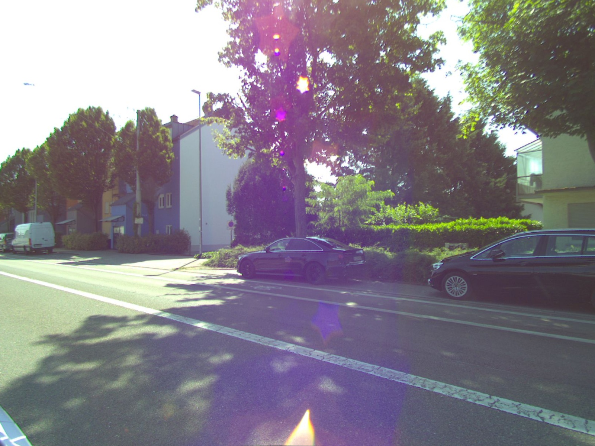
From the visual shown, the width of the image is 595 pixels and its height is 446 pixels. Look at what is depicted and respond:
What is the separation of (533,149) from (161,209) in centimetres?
2727

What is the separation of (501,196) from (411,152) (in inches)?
805

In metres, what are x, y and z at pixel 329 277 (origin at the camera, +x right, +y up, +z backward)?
(0.95, -1.58, -11.01)

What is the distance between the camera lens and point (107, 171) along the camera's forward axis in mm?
33716

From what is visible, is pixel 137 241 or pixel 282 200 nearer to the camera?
pixel 282 200

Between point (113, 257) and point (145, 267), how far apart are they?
948cm

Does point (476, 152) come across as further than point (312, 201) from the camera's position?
Yes

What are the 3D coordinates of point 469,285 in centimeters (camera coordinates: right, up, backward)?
(393, -140, -869)

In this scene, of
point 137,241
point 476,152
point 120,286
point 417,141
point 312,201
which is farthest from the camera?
point 476,152

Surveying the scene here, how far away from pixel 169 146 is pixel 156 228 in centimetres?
802

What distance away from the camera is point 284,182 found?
21.6 metres

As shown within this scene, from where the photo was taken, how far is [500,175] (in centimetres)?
4344

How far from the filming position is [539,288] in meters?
7.71

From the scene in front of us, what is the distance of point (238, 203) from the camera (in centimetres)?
2141

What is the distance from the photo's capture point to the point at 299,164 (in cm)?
1610

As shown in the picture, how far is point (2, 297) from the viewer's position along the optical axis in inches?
339

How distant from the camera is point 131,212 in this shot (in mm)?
31371

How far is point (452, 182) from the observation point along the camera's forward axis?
130 ft

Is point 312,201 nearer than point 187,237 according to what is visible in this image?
Yes

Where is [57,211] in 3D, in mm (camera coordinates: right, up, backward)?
(-28054, 1317, -42317)

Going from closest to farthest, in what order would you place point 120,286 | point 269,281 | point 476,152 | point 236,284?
point 120,286 → point 236,284 → point 269,281 → point 476,152

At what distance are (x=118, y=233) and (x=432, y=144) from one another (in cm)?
3060

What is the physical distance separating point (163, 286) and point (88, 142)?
91.2 ft
